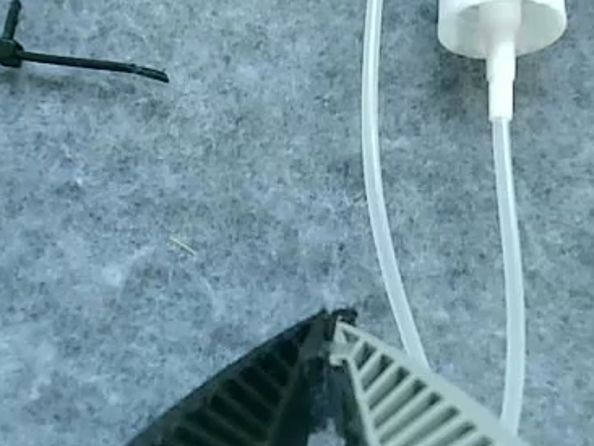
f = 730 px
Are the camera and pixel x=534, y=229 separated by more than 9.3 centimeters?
Yes.
